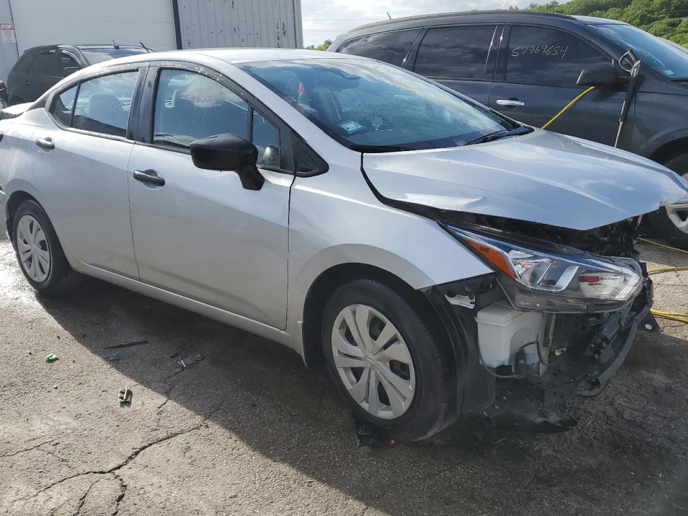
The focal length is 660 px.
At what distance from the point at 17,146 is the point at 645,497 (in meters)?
4.19

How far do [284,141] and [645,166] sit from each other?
1705 mm

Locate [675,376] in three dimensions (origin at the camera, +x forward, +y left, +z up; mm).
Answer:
(3396, -1676, -600)

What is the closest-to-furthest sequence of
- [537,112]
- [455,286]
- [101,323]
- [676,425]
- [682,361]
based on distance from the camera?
[455,286] → [676,425] → [682,361] → [101,323] → [537,112]

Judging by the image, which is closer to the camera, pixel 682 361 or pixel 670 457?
pixel 670 457

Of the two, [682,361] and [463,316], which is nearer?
[463,316]

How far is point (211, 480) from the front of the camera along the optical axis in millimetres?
2650

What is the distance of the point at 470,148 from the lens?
3084 mm

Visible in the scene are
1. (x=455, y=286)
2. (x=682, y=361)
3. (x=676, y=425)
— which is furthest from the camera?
(x=682, y=361)

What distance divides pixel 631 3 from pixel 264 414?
44584 millimetres

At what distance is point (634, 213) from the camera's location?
8.45ft

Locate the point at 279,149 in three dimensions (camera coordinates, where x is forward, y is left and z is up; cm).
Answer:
(302, 30, 50)

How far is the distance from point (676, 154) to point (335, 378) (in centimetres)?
374

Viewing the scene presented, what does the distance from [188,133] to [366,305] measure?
1438 mm

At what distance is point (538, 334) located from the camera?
252cm

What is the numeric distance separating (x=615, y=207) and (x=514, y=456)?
1.10m

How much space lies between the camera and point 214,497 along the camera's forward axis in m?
2.55

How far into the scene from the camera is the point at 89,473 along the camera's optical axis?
2.70 meters

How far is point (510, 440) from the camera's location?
9.48ft

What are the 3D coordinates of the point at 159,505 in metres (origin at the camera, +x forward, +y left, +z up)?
(2.51, 0.70, -0.94)

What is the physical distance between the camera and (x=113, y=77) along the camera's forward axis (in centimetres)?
393

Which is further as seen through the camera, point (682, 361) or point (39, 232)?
point (39, 232)

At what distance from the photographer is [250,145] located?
2.93m
